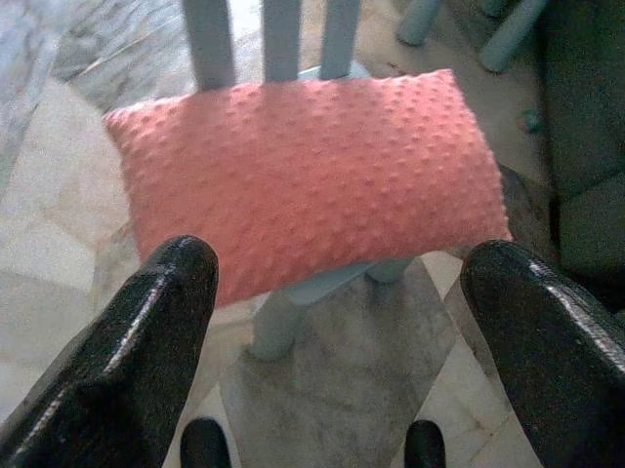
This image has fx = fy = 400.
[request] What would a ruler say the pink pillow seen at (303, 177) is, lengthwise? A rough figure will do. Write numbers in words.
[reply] forty centimetres
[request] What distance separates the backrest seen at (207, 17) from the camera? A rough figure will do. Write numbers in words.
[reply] thirty-nine centimetres
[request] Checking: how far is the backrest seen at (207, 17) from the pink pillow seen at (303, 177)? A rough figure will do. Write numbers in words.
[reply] nineteen centimetres
